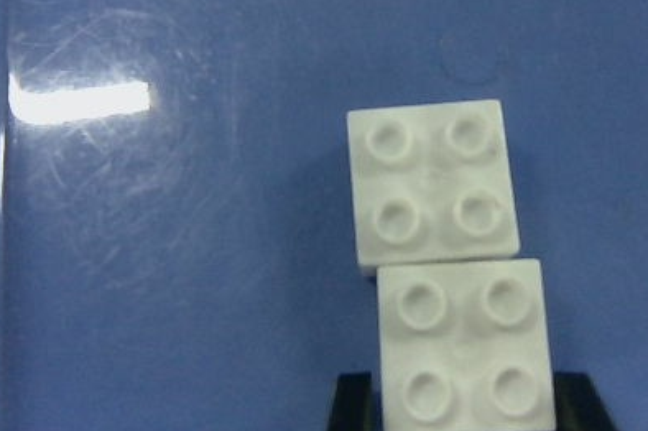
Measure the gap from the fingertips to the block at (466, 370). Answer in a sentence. The block at (466, 370) is located 0.9 in from the end effector's fingertips.
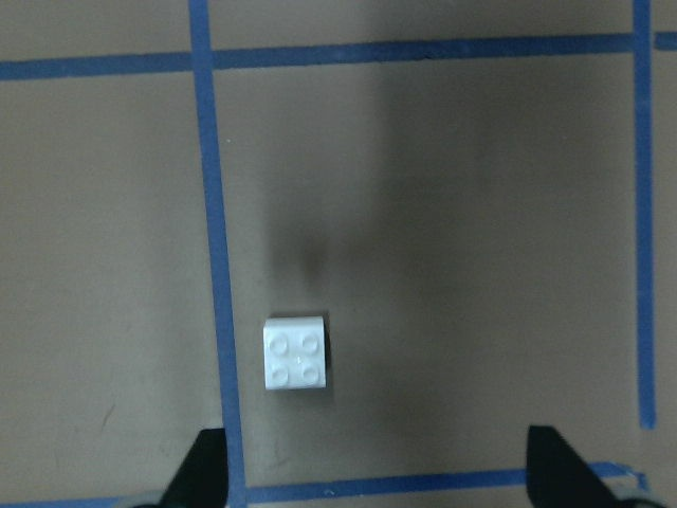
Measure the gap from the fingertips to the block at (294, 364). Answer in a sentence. The block at (294, 364) is located 4.2 in from the end effector's fingertips.
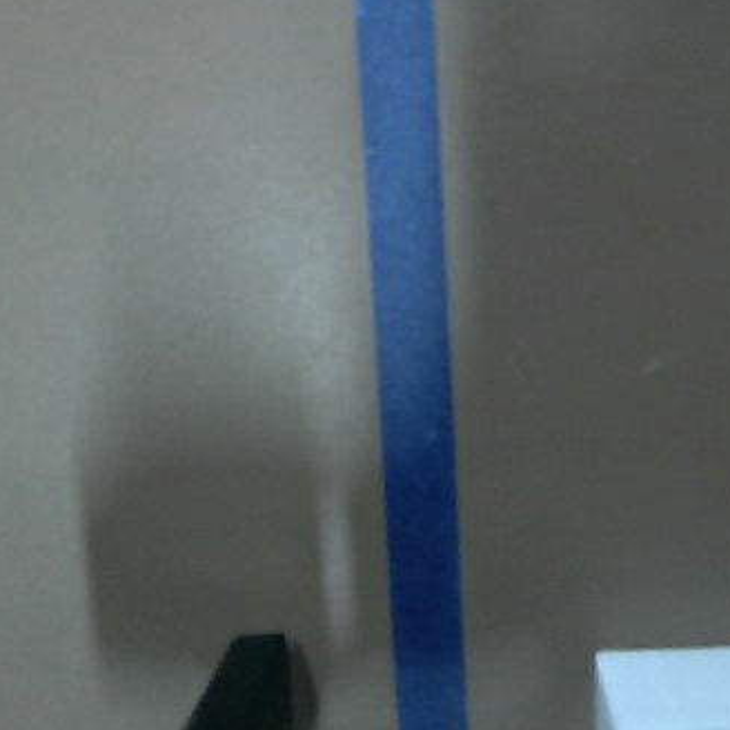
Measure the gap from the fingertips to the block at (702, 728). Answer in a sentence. The block at (702, 728) is located 1.0 in from the end effector's fingertips.
